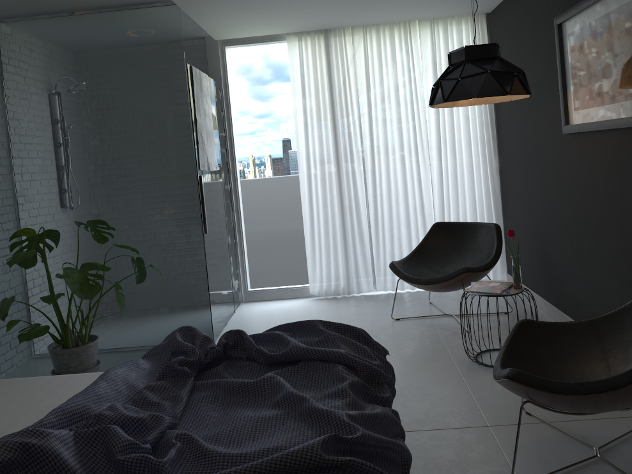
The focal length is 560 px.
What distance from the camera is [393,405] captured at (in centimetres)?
304

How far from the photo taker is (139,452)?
164 cm

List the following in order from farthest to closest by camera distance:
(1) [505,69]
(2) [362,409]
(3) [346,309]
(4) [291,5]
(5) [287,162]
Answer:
(5) [287,162] > (3) [346,309] > (4) [291,5] > (1) [505,69] > (2) [362,409]

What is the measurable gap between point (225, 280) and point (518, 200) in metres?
2.56

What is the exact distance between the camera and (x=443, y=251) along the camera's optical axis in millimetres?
4709

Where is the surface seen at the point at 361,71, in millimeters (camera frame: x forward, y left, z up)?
(5093, -419, 1522)

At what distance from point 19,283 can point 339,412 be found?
11.3 feet

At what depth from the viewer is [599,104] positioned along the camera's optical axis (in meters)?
3.03

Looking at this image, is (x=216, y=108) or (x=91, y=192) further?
(x=216, y=108)

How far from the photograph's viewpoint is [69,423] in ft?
5.69

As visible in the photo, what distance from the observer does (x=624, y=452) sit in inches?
95.2

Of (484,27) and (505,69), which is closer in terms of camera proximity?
(505,69)

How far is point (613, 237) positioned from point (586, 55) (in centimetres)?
102

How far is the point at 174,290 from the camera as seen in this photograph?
169 inches

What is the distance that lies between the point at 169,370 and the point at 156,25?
2821 mm

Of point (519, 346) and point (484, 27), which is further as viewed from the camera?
point (484, 27)

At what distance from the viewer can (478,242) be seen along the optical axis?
455 cm

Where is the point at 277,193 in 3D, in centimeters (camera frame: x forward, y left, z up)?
(541, 37, 42)

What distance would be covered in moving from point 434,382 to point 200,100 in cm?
268

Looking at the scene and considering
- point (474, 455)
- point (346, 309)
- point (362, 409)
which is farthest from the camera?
point (346, 309)

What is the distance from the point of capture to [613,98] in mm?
2869

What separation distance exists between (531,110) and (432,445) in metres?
2.63

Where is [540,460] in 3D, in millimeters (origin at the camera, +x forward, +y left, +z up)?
(2417, -922, -915)
